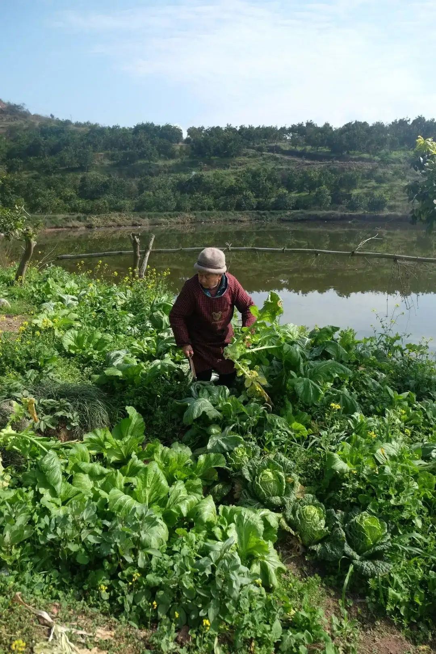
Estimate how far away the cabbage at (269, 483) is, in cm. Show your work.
Edge pixels: (268, 468), (268, 501)
True size ≈ 25.7 cm
Apparent size = 501 - 468 = 33 px
Focal length ≈ 430 px
Distance = focal length × true size / apparent size = 430 × 25.7 / 33 = 334.9 cm
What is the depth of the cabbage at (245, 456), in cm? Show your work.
Edge pixels: (227, 465), (258, 445)
True size ≈ 30.7 cm
Apparent size = √((258 - 227)² + (465 - 445)²) = 37 px
Distance = focal length × true size / apparent size = 430 × 30.7 / 37 = 356.8 cm
